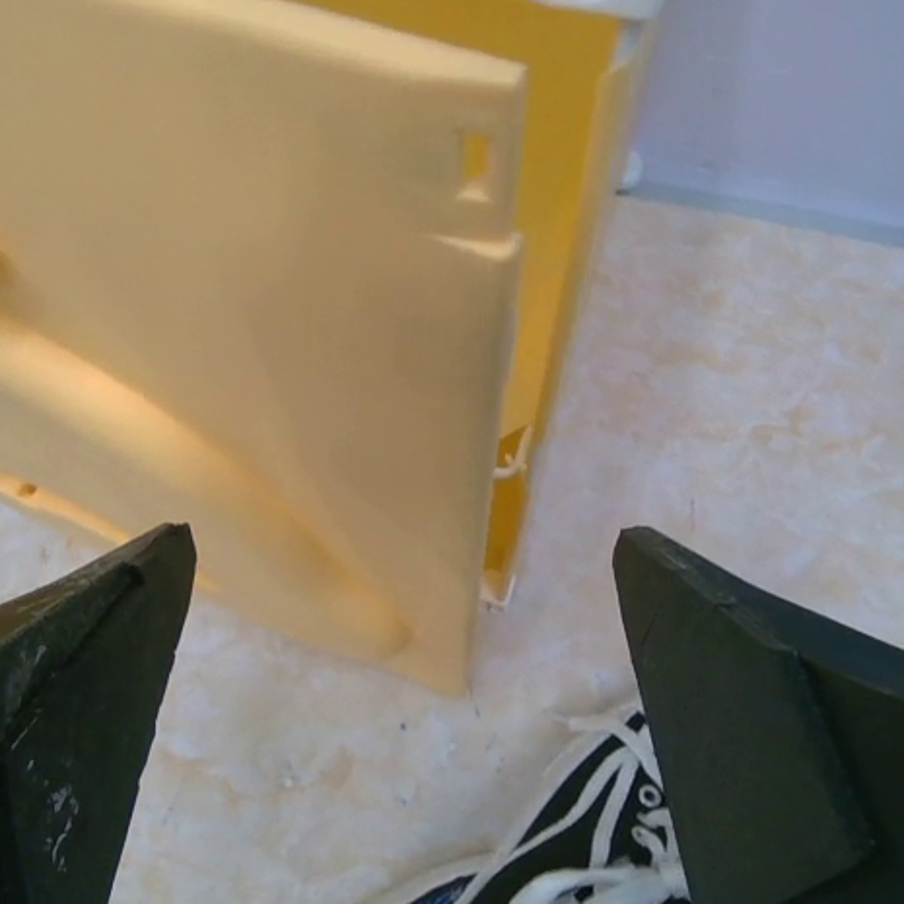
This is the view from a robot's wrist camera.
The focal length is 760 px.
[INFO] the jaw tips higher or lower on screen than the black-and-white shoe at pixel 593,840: higher
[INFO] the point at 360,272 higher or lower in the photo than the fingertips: higher
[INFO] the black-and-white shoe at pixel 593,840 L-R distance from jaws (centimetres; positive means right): +6.5
